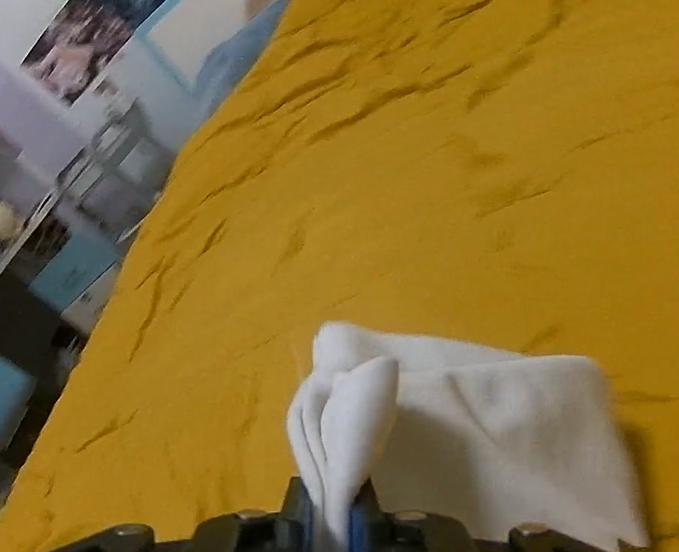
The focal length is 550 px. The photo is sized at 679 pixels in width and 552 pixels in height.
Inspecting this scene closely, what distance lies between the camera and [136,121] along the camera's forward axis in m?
1.85

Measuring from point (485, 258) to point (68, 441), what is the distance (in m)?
0.63

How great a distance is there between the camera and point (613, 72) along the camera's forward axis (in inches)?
18.86

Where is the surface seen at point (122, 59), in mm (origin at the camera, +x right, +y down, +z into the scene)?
(-776, -812, 1823)

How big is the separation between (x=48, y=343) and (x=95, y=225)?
0.82m

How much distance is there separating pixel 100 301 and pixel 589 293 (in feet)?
6.45

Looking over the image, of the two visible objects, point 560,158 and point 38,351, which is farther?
point 38,351

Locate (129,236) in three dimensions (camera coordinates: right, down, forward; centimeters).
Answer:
(-70.1, -14.7, 177.7)

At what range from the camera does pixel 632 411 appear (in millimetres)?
254

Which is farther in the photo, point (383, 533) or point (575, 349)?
point (575, 349)

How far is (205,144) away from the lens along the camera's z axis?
115.5cm

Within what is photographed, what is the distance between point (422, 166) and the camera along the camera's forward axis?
0.61 meters

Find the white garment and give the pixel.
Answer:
(524, 420)

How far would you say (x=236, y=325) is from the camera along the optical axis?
0.63 m

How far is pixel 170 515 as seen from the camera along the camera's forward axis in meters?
0.45

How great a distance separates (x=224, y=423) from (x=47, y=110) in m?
1.98

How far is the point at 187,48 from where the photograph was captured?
5.704 feet

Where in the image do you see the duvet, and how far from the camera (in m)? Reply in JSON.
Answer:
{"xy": [633, 152], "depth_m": 0.386}
